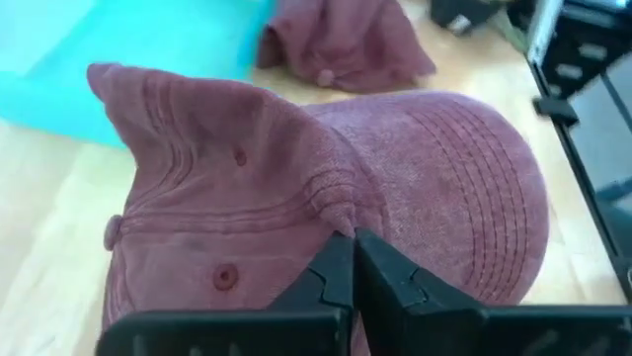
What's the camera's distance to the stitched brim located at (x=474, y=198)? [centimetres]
About 12.9cm.

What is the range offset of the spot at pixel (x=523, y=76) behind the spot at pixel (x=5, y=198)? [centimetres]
About 20.3cm.

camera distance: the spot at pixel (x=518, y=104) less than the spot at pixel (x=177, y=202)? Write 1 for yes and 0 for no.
0

